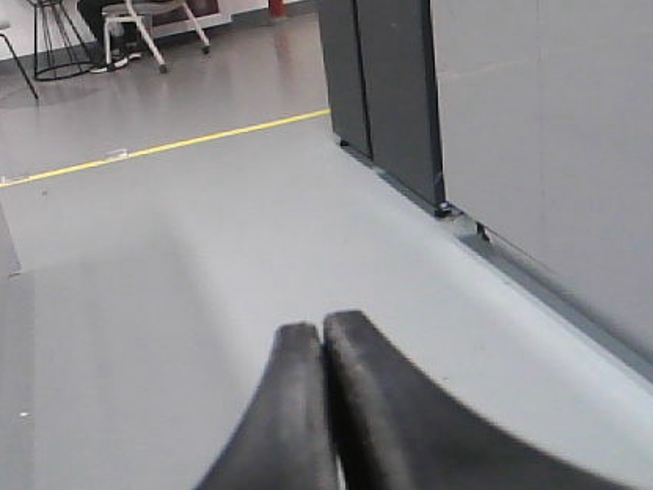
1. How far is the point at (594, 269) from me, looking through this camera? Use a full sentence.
From where the picture was taken, the point at (594, 269) is about 156 centimeters away.
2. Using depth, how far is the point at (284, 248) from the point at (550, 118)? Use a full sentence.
In the real scene, the point at (284, 248) and the point at (550, 118) are separated by 85 centimeters, point to point.
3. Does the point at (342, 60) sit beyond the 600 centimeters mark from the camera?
No.
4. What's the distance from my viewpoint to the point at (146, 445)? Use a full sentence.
Seen from the camera, the point at (146, 445) lies at a depth of 146 centimeters.
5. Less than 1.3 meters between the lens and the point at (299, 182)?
No.
